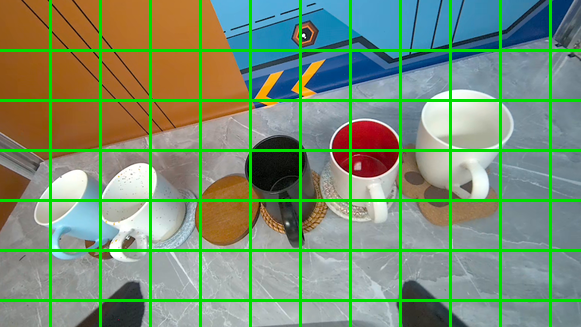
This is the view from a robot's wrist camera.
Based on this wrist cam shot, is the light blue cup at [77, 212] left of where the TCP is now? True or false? true
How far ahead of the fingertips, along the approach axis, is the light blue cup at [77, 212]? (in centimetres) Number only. 22.3
